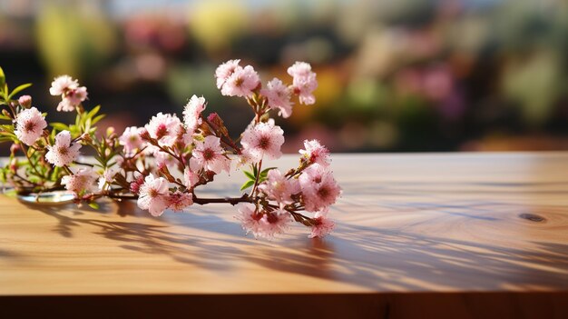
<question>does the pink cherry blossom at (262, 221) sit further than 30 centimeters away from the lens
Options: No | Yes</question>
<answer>Yes</answer>
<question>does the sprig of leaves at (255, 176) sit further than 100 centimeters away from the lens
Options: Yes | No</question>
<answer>No</answer>
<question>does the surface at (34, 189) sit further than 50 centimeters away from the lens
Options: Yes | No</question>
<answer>Yes</answer>
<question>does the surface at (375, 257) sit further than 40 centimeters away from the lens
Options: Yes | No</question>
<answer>Yes</answer>
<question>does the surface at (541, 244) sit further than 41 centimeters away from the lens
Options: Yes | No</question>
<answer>Yes</answer>
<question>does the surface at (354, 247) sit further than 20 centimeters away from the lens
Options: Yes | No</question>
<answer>Yes</answer>
